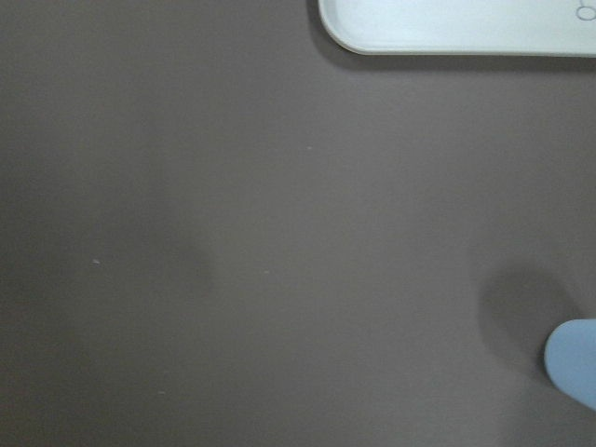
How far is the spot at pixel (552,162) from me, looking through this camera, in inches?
Approx. 13.2 inches.
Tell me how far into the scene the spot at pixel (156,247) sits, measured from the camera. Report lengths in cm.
Approx. 28.6 centimetres.
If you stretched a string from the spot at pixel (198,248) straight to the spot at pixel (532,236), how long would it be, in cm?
Approx. 24.6 centimetres.
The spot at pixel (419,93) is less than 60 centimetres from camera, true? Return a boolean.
True
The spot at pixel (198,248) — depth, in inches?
Approx. 11.4 inches.
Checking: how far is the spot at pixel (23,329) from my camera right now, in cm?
Approx. 27.0 centimetres.
